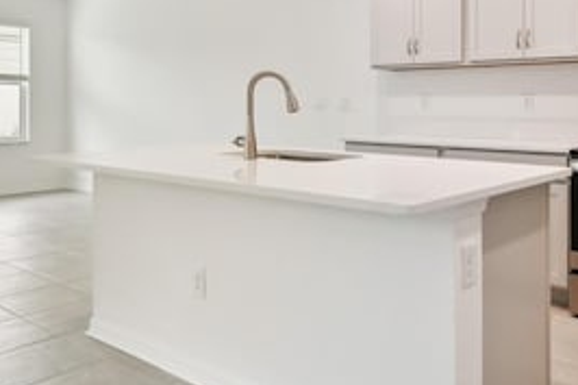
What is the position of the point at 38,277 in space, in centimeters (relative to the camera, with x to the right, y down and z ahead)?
(-168, 54, 464)

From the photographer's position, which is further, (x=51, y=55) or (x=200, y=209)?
(x=51, y=55)

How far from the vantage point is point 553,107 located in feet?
13.3

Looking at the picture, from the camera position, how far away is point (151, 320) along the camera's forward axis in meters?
3.14

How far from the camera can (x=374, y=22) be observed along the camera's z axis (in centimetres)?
464

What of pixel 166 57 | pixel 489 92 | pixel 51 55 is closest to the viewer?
pixel 489 92

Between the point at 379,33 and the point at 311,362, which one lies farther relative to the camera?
the point at 379,33

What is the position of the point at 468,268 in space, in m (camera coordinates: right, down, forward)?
(0.55, 0.22, 1.96)

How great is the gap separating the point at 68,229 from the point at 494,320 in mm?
4883

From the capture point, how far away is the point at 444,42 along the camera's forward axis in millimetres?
4235

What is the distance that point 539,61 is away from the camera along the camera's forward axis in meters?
3.93

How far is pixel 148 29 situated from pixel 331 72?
9.61 ft

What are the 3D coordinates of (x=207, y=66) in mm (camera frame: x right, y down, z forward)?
(-839, -1343, 6707)

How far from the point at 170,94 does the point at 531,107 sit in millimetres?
4261

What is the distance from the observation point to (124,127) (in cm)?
796

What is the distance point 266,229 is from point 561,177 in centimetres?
112

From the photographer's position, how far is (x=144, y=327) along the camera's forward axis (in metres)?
3.19

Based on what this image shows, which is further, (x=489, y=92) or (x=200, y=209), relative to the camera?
(x=489, y=92)

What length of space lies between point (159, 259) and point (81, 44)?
630 cm

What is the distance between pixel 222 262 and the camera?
8.93 ft

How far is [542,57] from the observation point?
3.78 m

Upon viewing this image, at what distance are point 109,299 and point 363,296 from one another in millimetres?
1658

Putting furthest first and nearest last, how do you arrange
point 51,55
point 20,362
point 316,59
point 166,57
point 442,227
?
point 51,55 → point 166,57 → point 316,59 → point 20,362 → point 442,227
